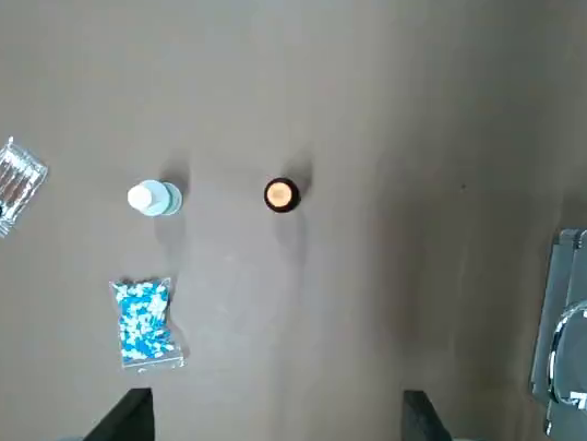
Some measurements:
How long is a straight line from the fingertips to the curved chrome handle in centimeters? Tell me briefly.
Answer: Estimated at 40.8 centimeters.
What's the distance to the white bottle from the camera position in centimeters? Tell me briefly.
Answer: I'd say 51.8 centimeters.
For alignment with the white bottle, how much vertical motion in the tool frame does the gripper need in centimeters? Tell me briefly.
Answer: Target offset 7.9 centimeters up.
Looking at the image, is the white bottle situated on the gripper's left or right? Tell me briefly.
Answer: Left, judging by the image.
